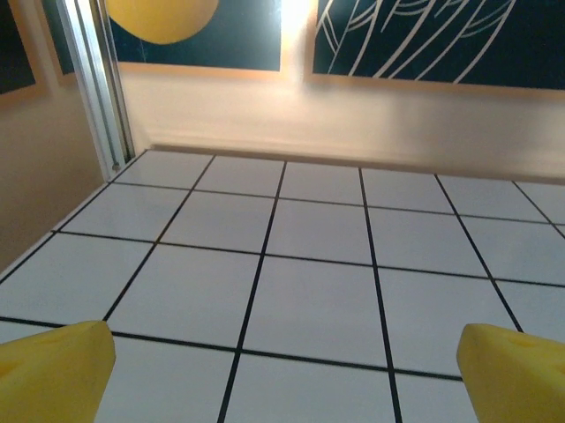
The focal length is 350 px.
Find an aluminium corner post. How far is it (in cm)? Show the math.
Location: (93, 84)
Endpoints: (81, 90), (120, 79)
Size in pixels = sqrt((120 - 81)**2 + (90 - 79)**2) = 41 px
Real size ~ 5.1 cm
Distance from the camera = focal length * real size / size in pixels = 350 * 5.1 / 41 = 43.5 cm
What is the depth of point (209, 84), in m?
0.46
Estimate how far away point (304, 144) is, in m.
0.49
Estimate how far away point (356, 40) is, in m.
0.42
